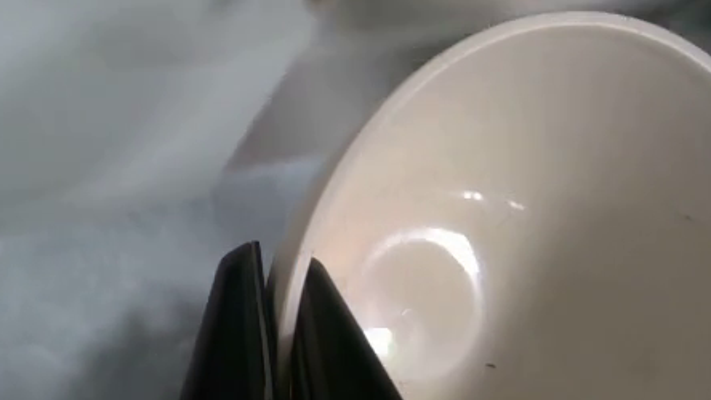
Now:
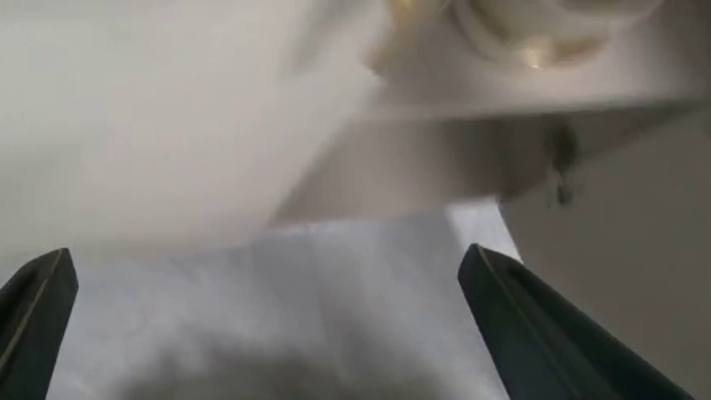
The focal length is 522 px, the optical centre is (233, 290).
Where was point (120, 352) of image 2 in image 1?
[84, 317]
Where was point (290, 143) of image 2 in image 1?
[225, 92]
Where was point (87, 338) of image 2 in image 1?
[47, 306]
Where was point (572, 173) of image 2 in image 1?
hidden
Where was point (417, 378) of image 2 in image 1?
hidden
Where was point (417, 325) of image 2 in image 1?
hidden
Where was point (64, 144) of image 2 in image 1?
out of view
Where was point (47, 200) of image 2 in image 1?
out of view
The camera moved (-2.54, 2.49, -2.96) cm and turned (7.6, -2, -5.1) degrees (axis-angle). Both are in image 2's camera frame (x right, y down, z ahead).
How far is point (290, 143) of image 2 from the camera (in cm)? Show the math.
In image 1: (225, 92)
Lens distortion: small
Corrected for the turn = (225, 92) rotated by (-7.6, 2, 5.1) degrees = (257, 169)
Parallax in x = 257 - 290 = -33 px
Pixels from centre = 257 - 233 = 24 px
Depth = (focal length * move right - pixels from centre * move ahead) / parallax = (522 * (-2.54) - 24 * (-2.96)) / (-33) = (-1325.88 - (-71.04)) / (-33) = -1254.84 / (-33) = 38.0 cm
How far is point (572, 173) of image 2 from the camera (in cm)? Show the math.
In image 1: hidden, so can't triangulate
Depth ~ 60.4 cm
